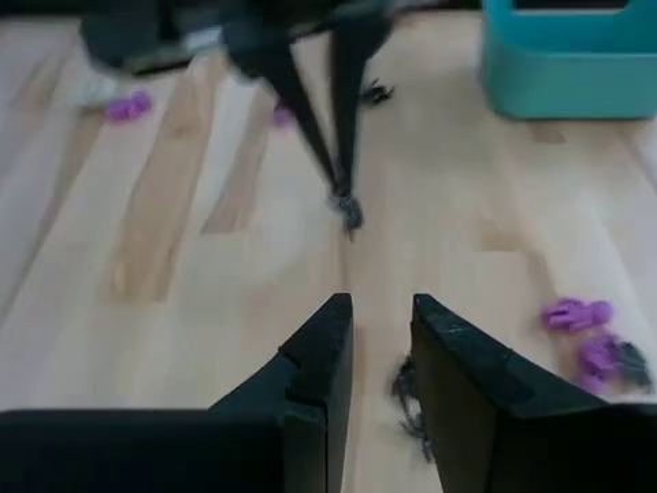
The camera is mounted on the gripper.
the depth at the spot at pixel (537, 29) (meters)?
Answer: Roughly 0.360 m.
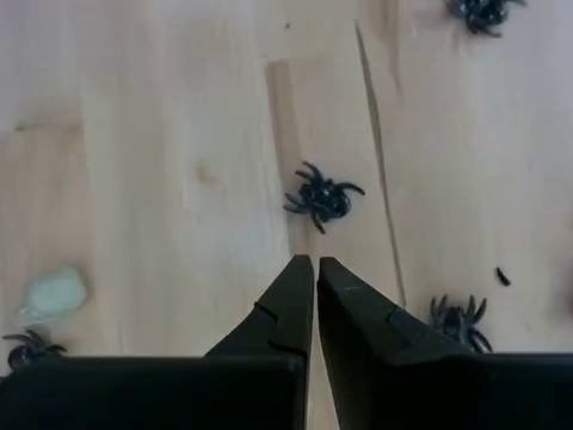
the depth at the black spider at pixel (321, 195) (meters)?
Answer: Roughly 0.168 m.
